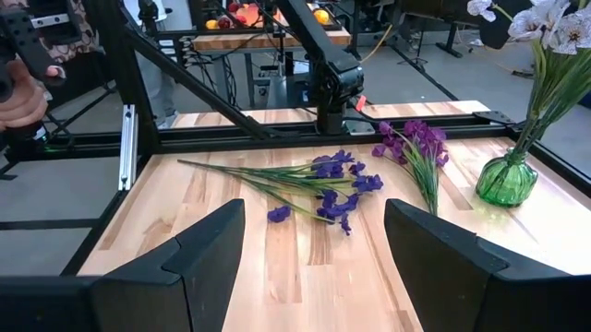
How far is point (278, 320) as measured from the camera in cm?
31.3

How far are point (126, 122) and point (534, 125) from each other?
62.1 cm

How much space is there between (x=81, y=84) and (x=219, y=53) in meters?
2.431

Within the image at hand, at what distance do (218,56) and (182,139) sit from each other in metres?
1.057

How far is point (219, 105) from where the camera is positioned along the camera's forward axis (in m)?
0.548

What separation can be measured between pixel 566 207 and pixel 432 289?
0.512 metres

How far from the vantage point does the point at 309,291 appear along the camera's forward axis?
1.113 feet

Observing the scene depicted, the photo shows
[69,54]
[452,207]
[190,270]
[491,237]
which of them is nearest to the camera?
[190,270]

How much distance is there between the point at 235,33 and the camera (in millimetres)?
1532

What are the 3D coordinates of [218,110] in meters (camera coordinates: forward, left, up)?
(0.555, 0.139, 0.096)

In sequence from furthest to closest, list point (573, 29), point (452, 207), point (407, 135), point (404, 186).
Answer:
point (407, 135)
point (404, 186)
point (452, 207)
point (573, 29)

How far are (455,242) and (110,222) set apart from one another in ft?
1.586

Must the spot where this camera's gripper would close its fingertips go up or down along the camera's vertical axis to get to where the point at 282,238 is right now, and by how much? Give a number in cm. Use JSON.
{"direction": "down", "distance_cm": 8.4}

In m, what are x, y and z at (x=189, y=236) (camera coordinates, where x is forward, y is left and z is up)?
(0.075, 0.026, -0.019)

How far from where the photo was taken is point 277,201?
0.469 meters

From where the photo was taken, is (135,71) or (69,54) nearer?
(135,71)

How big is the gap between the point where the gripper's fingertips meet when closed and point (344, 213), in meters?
0.328

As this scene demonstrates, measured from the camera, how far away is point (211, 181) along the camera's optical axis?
518 millimetres

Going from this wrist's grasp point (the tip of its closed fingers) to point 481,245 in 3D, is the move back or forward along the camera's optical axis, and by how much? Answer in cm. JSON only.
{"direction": "back", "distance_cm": 3.9}

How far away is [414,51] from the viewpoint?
407.8cm

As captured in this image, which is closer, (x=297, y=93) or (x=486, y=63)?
(x=297, y=93)

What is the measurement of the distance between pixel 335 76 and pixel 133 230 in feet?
1.307

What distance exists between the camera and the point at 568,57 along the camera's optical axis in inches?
11.75

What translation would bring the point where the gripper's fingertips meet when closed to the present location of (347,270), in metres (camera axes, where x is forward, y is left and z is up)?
(0.252, -0.054, -0.112)

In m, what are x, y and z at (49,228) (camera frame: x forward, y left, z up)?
(1.577, 1.298, -0.351)

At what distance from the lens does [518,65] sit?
11.878ft

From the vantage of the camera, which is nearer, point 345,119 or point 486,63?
point 345,119
